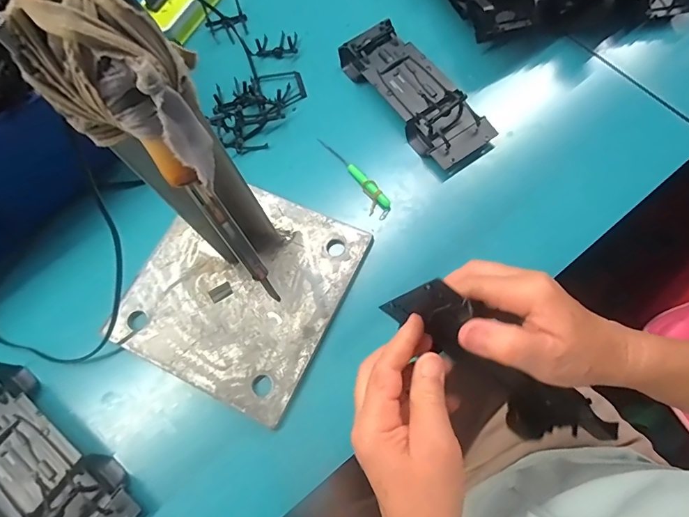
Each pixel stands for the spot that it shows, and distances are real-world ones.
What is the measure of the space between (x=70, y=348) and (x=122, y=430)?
0.10m

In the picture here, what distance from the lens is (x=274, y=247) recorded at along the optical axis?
40.7cm

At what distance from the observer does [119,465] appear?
358mm

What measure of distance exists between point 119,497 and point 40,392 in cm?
13.3

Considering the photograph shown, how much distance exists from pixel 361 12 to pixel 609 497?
54.6cm

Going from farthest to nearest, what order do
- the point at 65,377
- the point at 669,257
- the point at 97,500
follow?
the point at 669,257
the point at 65,377
the point at 97,500

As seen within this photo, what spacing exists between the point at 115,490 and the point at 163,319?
0.466 ft

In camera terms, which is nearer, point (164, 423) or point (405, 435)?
point (405, 435)

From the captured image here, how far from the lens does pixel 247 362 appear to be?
14.48 inches

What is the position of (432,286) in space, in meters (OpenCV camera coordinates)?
(0.060, 0.019, 0.271)

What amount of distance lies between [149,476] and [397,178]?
13.96 inches

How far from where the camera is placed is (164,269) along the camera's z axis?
41.5 cm

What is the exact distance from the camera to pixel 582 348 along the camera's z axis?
24.9 cm

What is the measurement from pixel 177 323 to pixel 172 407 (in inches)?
2.93

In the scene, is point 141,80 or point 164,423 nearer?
point 141,80

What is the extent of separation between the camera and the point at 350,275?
387mm

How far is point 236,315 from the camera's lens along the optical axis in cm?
38.7

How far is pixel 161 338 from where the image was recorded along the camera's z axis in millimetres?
387

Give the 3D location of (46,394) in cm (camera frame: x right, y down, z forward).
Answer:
(-27.5, 12.7, 39.4)

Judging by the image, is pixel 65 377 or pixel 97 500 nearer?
pixel 97 500

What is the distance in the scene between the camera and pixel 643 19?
446 mm

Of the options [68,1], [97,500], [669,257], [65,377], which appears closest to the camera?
[68,1]

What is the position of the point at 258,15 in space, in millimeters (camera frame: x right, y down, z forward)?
(-107, -307, 532)
